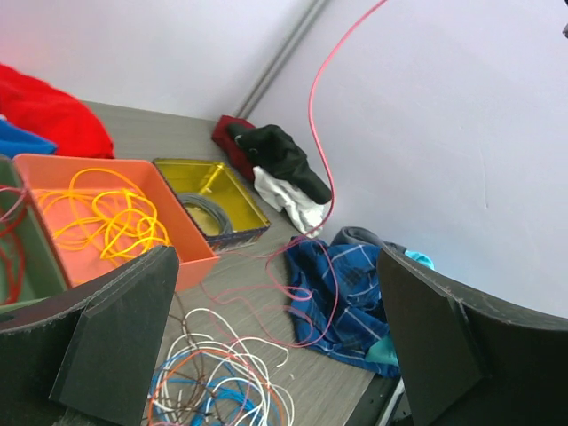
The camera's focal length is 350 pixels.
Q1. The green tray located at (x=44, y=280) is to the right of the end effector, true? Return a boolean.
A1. false

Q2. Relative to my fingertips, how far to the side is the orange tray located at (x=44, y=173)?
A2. left 292 millimetres

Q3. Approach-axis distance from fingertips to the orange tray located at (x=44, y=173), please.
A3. 233 millimetres

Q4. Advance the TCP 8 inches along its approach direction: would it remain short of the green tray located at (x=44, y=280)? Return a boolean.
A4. false

